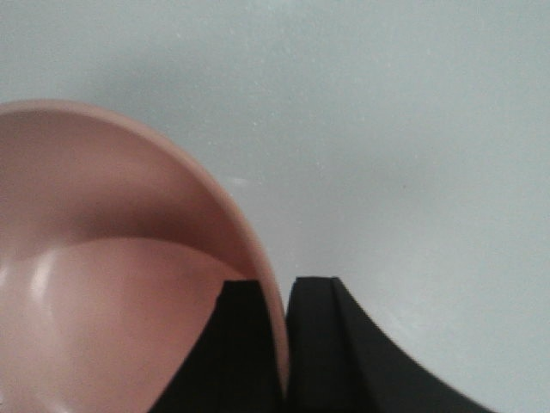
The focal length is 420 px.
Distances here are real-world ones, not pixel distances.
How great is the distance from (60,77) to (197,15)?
0.082m

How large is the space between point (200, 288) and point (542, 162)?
0.180 m

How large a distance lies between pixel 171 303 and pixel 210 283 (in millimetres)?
15

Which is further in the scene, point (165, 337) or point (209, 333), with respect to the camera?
point (165, 337)

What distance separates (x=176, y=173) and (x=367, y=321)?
7.8 centimetres

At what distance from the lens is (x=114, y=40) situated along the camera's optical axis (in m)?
0.232

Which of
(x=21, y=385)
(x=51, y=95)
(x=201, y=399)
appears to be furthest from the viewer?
(x=51, y=95)

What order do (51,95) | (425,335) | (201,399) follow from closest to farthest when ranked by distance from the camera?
(201,399)
(425,335)
(51,95)

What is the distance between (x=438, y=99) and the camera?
220 mm

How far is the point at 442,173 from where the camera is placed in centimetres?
21.8

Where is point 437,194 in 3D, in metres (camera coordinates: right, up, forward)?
(0.084, 0.001, 0.217)

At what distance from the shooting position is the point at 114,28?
23.3 cm

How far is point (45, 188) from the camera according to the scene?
0.437 ft

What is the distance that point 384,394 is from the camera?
0.069 meters

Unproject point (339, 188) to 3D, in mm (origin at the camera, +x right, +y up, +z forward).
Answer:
(34, 4, 220)

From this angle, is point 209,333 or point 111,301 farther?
point 111,301

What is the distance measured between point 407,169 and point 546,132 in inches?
2.78

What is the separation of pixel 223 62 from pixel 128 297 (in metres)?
0.133

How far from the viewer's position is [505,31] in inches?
8.68

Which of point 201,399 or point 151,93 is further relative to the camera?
point 151,93

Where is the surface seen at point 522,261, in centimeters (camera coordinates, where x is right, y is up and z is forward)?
(12.4, -3.2, 21.1)

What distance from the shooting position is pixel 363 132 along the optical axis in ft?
0.726

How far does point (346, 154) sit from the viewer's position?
22.1 centimetres
